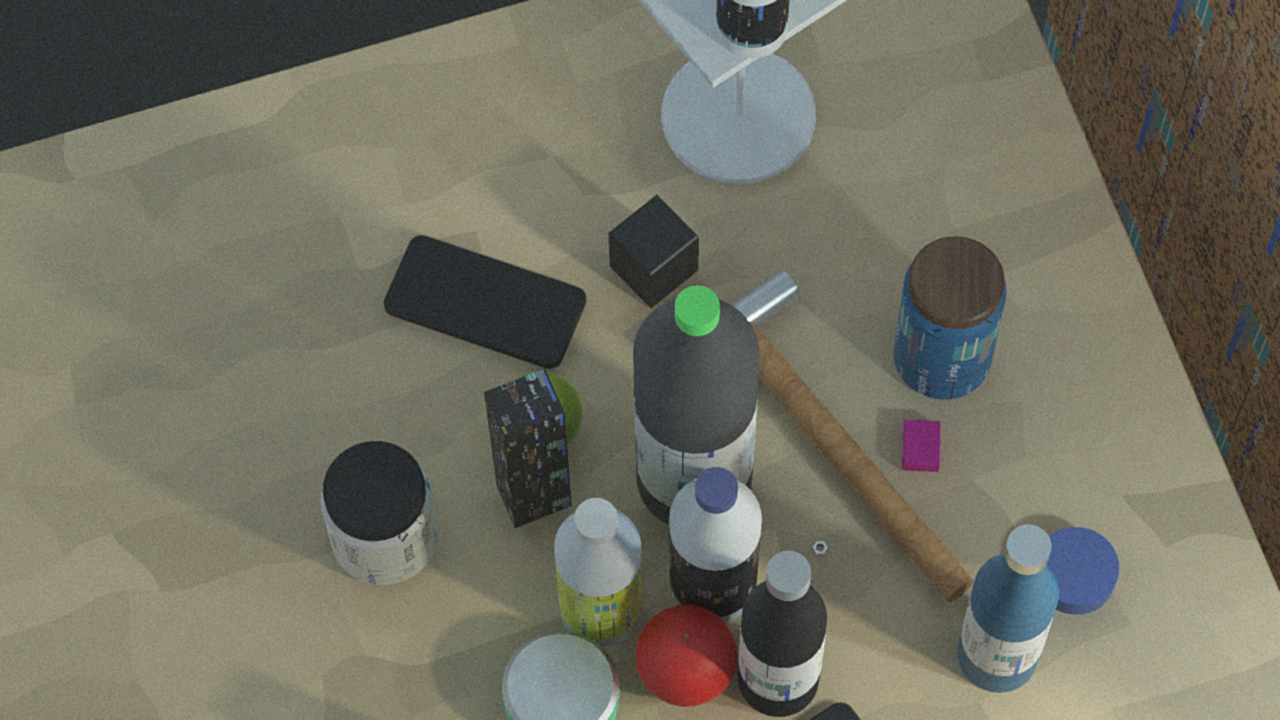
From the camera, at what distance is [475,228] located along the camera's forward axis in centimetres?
255.5

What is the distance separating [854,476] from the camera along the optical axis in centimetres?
244.4

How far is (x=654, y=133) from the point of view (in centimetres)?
258.7

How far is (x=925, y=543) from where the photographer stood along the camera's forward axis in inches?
95.25

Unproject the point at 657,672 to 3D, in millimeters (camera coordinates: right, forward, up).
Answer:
(13, 2348, -225)

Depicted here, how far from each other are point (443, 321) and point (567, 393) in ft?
0.436

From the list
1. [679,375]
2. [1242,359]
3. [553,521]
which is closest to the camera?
[679,375]

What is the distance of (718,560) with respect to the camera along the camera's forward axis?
7.535 ft

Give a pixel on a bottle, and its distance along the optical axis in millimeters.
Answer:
(599, 573), 2288 millimeters

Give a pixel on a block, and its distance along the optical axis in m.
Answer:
(921,445), 2.462 m

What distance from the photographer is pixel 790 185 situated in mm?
2568

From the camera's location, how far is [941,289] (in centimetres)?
237.2

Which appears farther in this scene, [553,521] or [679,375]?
[553,521]

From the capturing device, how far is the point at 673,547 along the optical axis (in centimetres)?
232.8

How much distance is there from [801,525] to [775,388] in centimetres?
10.7

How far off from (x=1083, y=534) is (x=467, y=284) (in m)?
0.511

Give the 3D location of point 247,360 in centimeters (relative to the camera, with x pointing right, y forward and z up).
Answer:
(-30.2, 251.2, 0.0)

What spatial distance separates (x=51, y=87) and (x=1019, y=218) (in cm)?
117.0
